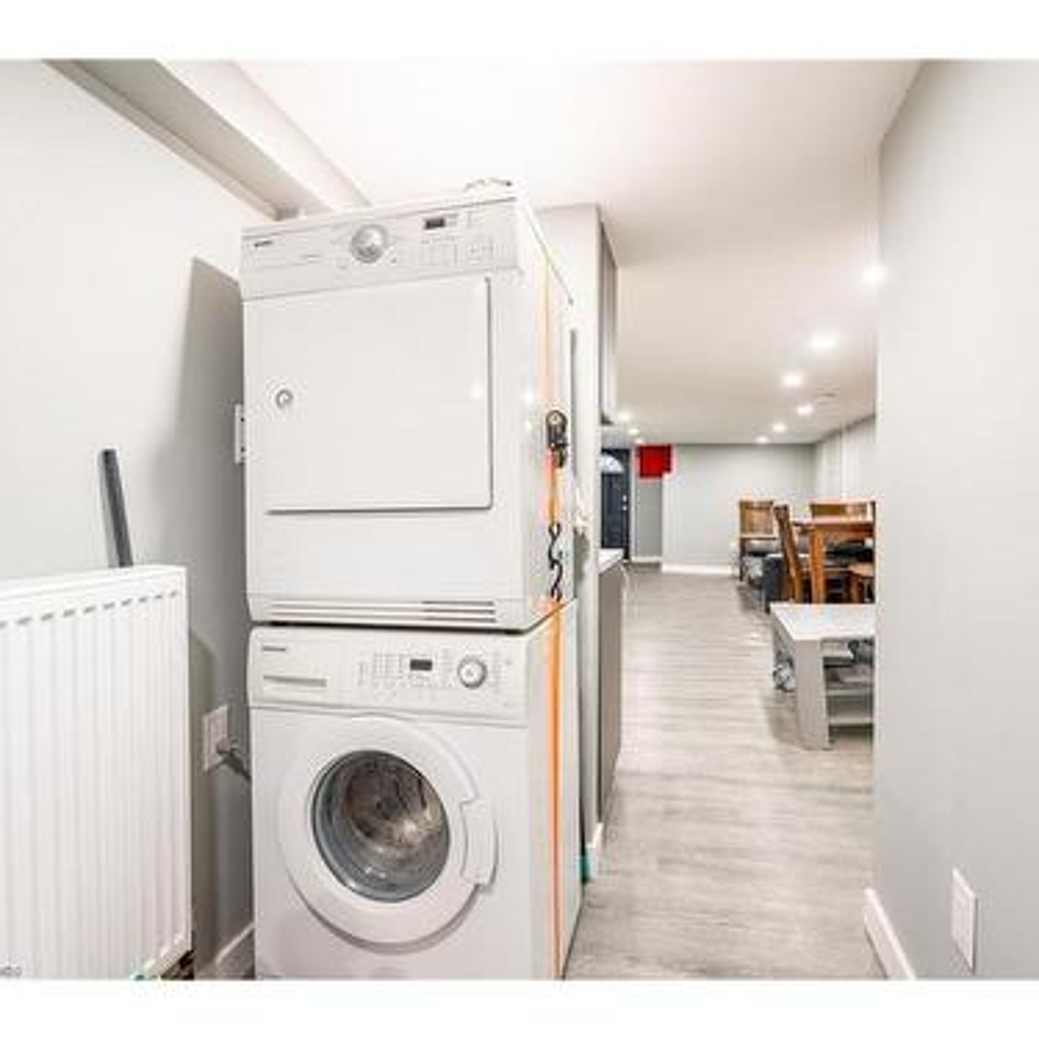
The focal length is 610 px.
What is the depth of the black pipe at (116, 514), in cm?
125.6
